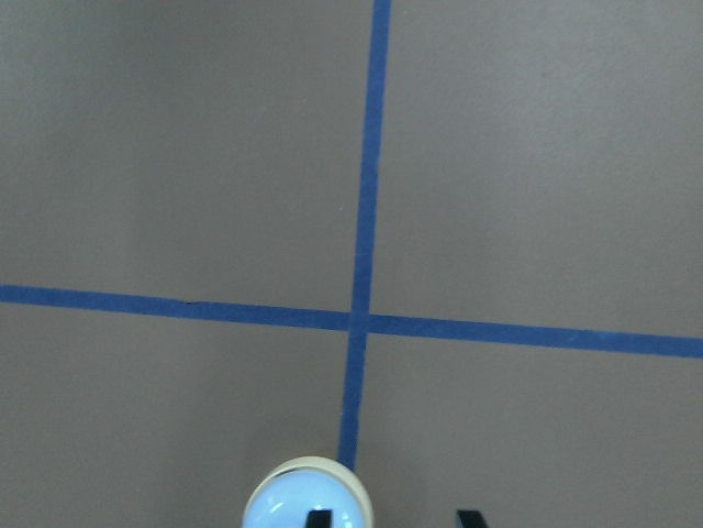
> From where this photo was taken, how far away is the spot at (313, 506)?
approximately 228 millimeters
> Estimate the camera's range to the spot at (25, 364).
approximately 284 millimeters
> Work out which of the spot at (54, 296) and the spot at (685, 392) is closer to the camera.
the spot at (685, 392)
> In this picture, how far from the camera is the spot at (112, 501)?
approximately 271 millimeters
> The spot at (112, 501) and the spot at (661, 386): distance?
approximately 290 millimeters
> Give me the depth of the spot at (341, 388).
approximately 265 millimeters
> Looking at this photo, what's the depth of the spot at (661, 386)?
approximately 249 millimeters
